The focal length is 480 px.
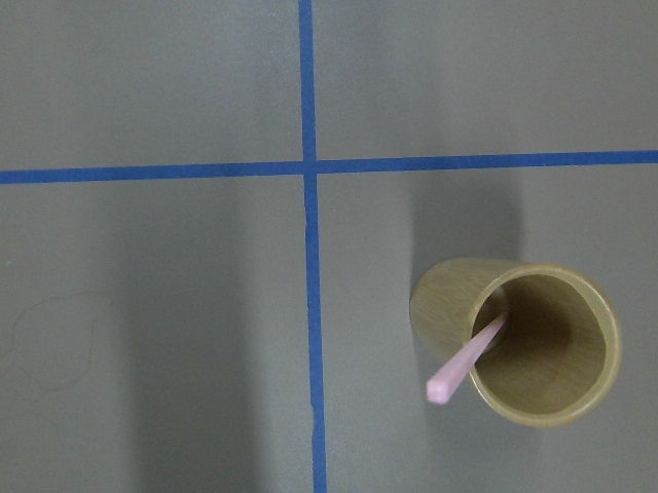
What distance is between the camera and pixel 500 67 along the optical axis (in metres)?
0.364

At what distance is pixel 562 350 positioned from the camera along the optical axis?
0.920ft

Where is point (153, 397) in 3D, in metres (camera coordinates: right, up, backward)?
(-0.132, -0.115, -0.357)

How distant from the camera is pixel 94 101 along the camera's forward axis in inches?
14.01

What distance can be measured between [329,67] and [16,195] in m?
0.253

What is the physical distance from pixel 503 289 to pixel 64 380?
1.100ft

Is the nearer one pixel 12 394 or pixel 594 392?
pixel 594 392

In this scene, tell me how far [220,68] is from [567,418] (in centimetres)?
32.2

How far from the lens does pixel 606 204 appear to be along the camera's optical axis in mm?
366

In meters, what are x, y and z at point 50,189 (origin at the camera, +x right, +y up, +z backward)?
(-0.209, 0.042, -0.355)

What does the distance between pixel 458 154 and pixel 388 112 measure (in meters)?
0.062

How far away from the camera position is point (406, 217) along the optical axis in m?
0.362

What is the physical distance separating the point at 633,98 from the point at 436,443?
30.7 cm

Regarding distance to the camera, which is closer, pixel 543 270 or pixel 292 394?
pixel 543 270

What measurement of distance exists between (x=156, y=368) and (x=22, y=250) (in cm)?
13.4

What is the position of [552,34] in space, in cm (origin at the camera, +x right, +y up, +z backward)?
(17.1, 16.2, -36.5)

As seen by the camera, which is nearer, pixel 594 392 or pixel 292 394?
pixel 594 392

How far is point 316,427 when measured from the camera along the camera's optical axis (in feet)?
1.180

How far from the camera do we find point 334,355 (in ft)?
1.182

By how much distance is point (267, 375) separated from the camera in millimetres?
359

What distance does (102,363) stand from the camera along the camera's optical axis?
1.168ft
